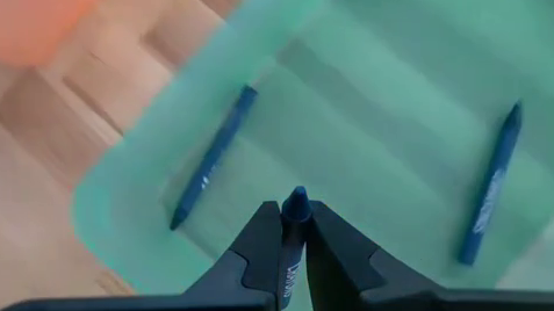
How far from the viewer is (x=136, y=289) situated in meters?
0.208

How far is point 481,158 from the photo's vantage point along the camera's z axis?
205 millimetres

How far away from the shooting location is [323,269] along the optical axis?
3.14 inches

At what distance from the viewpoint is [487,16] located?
0.687ft

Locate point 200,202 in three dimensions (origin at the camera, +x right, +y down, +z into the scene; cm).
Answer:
(-4.3, 2.6, 20.9)

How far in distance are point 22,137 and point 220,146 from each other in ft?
0.399

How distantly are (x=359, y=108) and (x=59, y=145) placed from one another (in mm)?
175

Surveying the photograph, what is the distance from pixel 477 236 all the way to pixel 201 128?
0.158m

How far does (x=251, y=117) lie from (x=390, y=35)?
0.090 metres

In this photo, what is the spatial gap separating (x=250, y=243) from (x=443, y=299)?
4.5cm

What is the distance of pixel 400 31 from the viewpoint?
0.211 m

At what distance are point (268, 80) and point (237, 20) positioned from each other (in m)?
0.041

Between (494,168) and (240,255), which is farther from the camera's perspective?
(494,168)

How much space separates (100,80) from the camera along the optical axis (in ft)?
0.713

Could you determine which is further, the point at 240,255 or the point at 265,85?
the point at 265,85

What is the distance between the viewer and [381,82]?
21.0cm

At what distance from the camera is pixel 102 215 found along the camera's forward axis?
0.212 meters

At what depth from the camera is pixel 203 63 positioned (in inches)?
8.48

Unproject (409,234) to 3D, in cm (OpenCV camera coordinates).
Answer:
(7.1, 4.3, 20.4)

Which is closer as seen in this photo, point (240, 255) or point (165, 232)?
point (240, 255)

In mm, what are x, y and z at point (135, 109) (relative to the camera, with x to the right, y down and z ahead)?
(-83, -27, 215)
